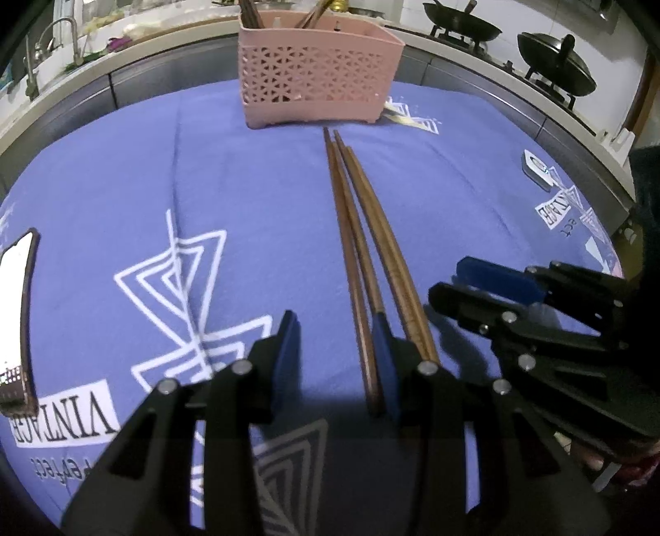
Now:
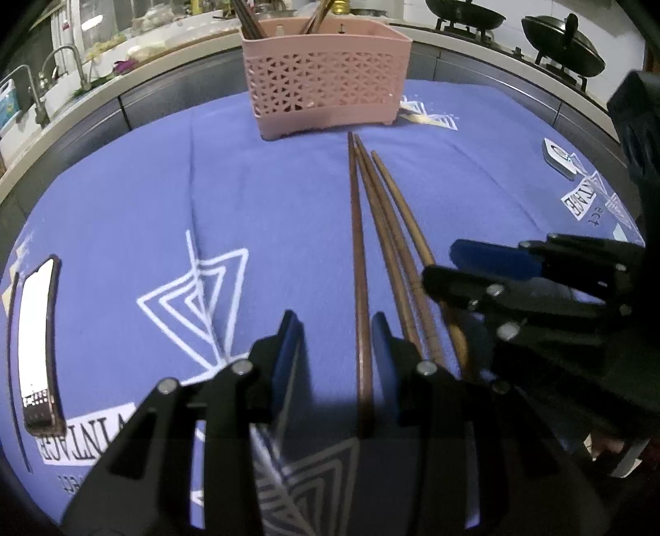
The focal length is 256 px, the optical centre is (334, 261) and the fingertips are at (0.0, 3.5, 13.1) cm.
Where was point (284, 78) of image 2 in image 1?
[275, 69]
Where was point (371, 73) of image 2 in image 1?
[360, 72]
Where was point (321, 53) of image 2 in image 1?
[315, 48]
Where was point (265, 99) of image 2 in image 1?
[254, 88]
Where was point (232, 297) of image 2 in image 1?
[208, 277]
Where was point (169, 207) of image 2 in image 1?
[151, 187]
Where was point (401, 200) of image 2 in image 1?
[374, 196]
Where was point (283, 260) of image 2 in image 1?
[262, 246]
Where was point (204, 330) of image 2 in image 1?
[180, 308]
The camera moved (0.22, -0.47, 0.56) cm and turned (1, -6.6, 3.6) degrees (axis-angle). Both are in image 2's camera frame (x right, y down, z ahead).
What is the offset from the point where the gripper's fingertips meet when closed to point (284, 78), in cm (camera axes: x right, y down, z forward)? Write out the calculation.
Same point in image 1: (275, 69)
Lens distortion: too large to triangulate
Estimated depth ≈ 17.4 cm
Right of the camera ≈ -4.3 cm
Down from the camera ≈ -15.6 cm
Offset = (right, down, depth) - fingertips = (-4.3, -15.6, 17.4) - (0.0, 3.5, 13.1) = (-4.3, -19.1, 4.3) cm
Is that point where the fingertips would close? no
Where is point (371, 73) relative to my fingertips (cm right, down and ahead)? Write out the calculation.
Same point in image 1: (360, 72)
Lens distortion: too large to triangulate
Estimated depth ≈ 19.2 cm
Right of the camera ≈ 3.5 cm
Down from the camera ≈ -17.8 cm
Offset = (right, down, depth) - fingertips = (3.5, -17.8, 19.2) - (0.0, 3.5, 13.1) = (3.5, -21.3, 6.1) cm
Is that point where the fingertips would close? no
